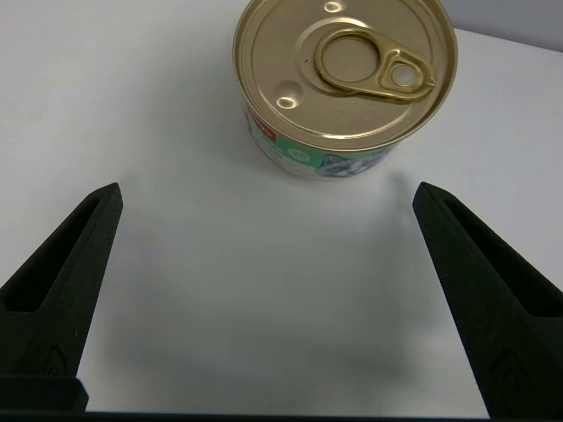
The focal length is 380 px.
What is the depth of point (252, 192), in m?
0.16
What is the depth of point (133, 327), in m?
0.15
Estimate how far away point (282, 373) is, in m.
0.14
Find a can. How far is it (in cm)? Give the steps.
Position in the image: (344, 59)
Opposite edges: (240, 87), (450, 87)
Size in the image = 450 − 240 = 210 px
True size ≈ 6.1 cm
Distance = focal length × true size / size in the image = 380 × 6.1 / 210 = 11.0 cm
